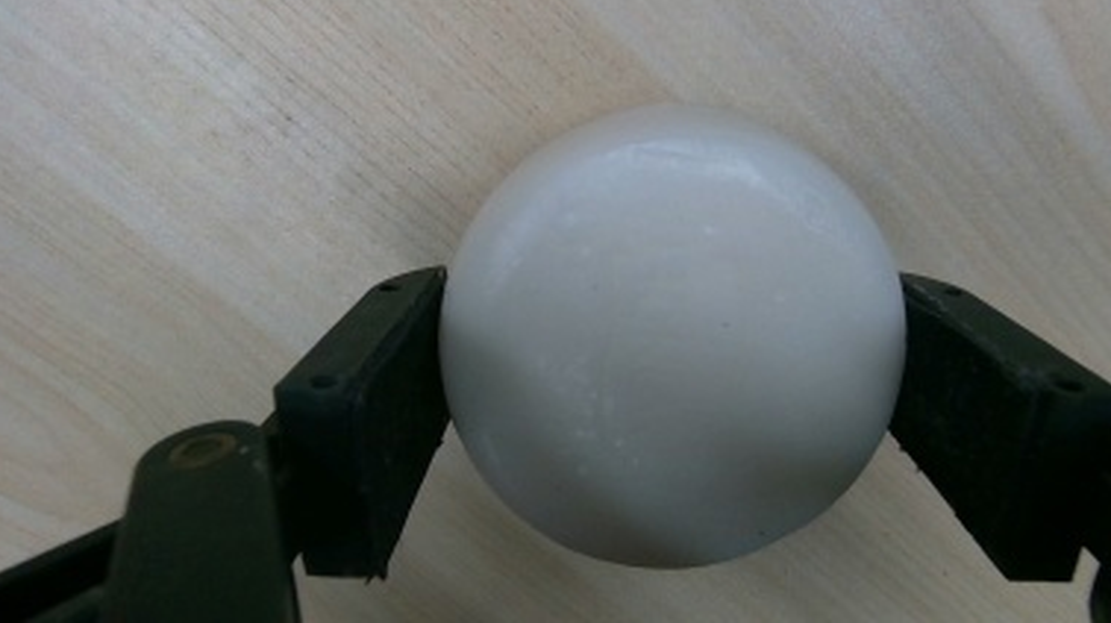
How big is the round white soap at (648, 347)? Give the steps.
Actual size ≈ 5.7 cm
Edge pixels: (466, 439), (876, 234)
Size in the image = √((876 - 466)² + (439 - 234)²) = 458 px
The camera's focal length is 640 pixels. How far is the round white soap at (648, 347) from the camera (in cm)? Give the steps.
Depth = focal length · actual size / size in the image = 640 · 5.7 / 458 = 8.0 cm
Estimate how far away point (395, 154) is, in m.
0.11
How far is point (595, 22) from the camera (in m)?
0.11
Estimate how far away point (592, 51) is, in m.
0.11
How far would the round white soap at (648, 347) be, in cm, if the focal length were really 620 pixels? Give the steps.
Depth = focal length · actual size / size in the image = 620 · 5.7 / 458 = 7.7 cm
